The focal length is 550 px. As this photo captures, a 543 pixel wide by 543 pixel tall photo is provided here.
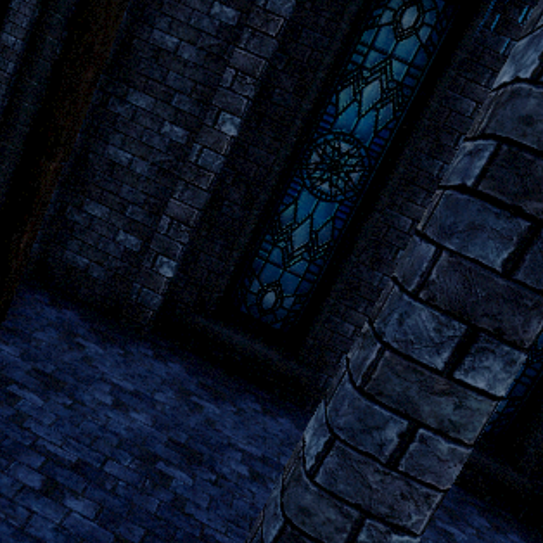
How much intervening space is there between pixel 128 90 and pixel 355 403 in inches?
225

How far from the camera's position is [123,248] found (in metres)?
7.05

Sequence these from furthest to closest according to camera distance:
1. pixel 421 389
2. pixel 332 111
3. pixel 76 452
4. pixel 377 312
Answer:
pixel 332 111
pixel 76 452
pixel 377 312
pixel 421 389

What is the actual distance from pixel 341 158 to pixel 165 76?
242cm

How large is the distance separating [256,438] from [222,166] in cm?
324

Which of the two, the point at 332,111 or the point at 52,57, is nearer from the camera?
the point at 52,57

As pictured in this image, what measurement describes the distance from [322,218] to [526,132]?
17.6ft

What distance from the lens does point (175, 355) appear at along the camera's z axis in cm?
713

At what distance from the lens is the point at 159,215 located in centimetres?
695

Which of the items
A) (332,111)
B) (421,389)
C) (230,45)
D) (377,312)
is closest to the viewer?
(421,389)

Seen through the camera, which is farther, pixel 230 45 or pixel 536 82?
pixel 230 45

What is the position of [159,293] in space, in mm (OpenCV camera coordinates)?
(-1477, 276, 7052)

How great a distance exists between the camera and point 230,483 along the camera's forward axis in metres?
5.08

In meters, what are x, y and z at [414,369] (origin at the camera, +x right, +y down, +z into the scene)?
(0.50, 0.35, 2.09)

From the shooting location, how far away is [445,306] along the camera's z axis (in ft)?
6.72

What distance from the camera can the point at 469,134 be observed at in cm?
227

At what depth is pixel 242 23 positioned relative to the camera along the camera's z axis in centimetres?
650

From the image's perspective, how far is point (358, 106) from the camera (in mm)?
7020

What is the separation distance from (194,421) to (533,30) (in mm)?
4776

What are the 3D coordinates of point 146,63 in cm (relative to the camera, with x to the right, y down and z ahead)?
(-157, -256, 663)

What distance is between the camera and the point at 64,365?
555 centimetres

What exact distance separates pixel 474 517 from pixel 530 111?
6.25 metres

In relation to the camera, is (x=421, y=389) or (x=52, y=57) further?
(x=52, y=57)
